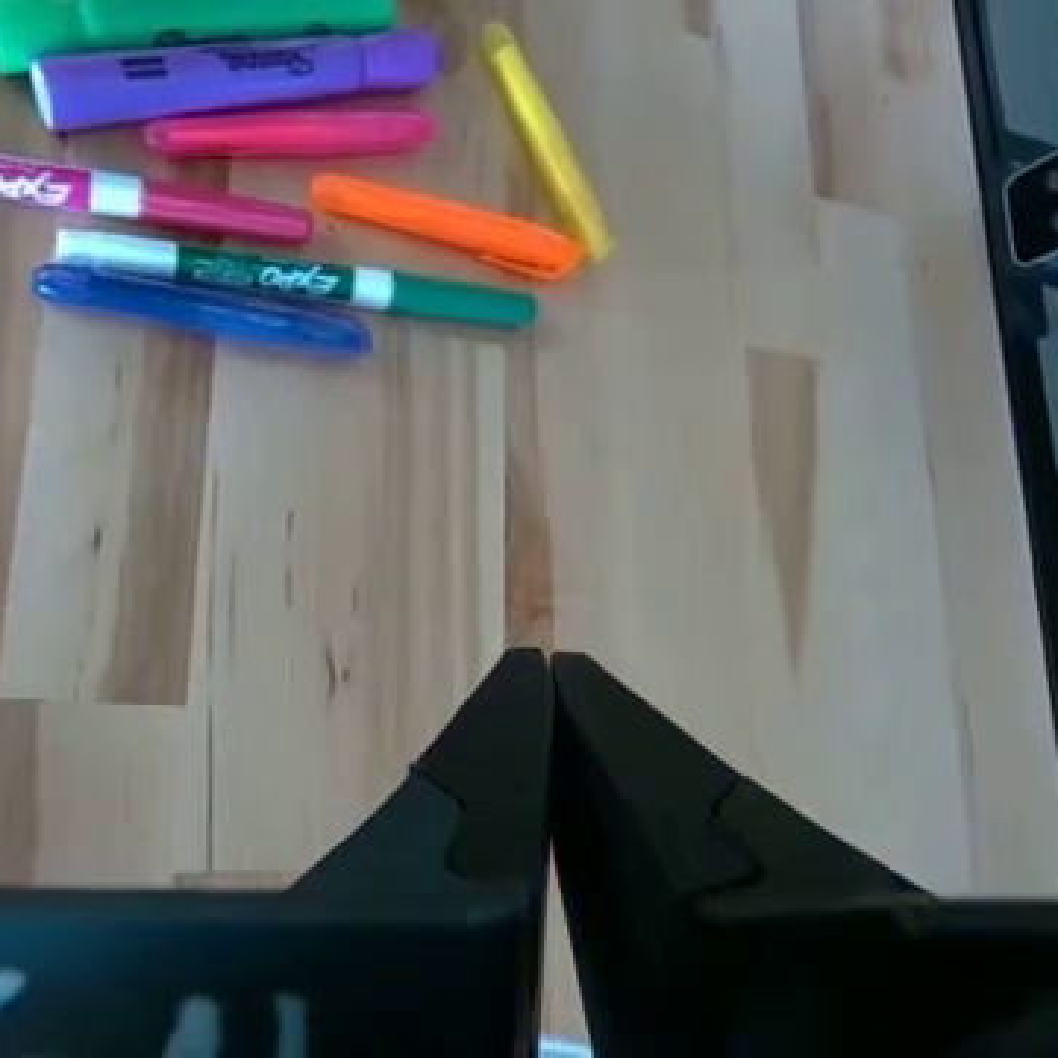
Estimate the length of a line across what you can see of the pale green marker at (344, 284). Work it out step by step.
Physical span ~ 13.7 cm
Edges: (56, 242), (536, 313)
Apparent span = sqrt((536 - 56)**2 + (313 - 242)**2) = 485 px
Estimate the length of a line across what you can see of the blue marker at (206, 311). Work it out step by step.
Physical span ~ 8.8 cm
Edges: (38, 280), (373, 343)
Apparent span = sqrt((373 - 38)**2 + (343 - 280)**2) = 341 px
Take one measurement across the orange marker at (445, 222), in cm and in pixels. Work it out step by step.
Physical span ~ 8.5 cm
Edges: (317, 180), (576, 265)
Apparent span = sqrt((576 - 317)**2 + (265 - 180)**2) = 273 px
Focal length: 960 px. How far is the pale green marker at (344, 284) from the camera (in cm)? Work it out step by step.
Distance = focal length * physical span / apparent span = 960 * 13.7 / 485 = 27.1 cm
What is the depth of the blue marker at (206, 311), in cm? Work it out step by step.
Distance = focal length * physical span / apparent span = 960 * 8.8 / 341 = 24.8 cm
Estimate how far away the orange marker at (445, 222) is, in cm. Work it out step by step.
Distance = focal length * physical span / apparent span = 960 * 8.5 / 273 = 29.9 cm
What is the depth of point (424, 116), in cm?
29.5
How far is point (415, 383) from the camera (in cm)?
28.3
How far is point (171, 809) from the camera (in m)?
0.231
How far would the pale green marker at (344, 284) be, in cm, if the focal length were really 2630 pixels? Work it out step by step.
Distance = focal length * physical span / apparent span = 2630 * 13.7 / 485 = 74.3 cm
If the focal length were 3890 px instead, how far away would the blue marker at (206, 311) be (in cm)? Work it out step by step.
Distance = focal length * physical span / apparent span = 3890 * 8.8 / 341 = 100.4 cm
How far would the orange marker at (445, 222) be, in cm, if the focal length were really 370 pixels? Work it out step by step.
Distance = focal length * physical span / apparent span = 370 * 8.5 / 273 = 11.5 cm
